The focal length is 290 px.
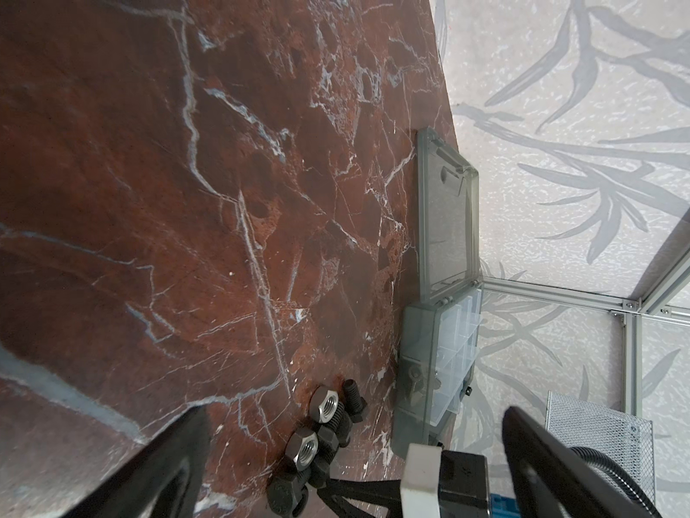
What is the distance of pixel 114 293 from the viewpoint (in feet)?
0.402

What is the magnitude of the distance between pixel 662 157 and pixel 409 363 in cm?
47.9

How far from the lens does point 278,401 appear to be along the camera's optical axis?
0.208 m

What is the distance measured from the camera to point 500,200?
2.023 feet

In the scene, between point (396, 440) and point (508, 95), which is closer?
point (396, 440)

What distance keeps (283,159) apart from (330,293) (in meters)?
0.106

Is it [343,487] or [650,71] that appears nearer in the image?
[343,487]

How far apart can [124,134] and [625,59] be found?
1.684 feet

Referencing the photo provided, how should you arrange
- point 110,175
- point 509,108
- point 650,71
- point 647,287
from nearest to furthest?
point 110,175 < point 650,71 < point 509,108 < point 647,287

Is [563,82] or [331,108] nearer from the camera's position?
[331,108]

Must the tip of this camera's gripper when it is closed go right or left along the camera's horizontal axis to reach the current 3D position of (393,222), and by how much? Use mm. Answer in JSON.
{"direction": "right", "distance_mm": 52}

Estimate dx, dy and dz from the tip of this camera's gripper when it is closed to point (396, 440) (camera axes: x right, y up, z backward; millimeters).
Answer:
(65, -175, -289)

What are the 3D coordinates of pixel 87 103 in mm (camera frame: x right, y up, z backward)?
(-93, 53, -109)

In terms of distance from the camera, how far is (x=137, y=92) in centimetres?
12.1

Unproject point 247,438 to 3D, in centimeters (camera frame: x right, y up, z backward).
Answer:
(-6.2, -10.7, -18.8)

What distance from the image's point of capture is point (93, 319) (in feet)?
0.387

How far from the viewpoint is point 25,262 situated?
102 millimetres

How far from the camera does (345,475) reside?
300 mm

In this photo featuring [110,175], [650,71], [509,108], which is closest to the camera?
[110,175]

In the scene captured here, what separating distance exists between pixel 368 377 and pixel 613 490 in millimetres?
269

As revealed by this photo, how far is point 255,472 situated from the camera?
0.198 metres

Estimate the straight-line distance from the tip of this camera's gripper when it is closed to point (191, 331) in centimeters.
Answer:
10.0

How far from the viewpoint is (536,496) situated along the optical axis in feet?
0.255

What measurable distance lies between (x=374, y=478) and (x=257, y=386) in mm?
266

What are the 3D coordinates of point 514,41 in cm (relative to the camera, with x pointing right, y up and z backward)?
(22.0, 26.3, -36.4)

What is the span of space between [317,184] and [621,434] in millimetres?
828

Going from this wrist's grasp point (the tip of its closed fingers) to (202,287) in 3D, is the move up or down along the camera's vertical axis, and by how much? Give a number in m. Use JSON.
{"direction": "up", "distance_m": 0.037}
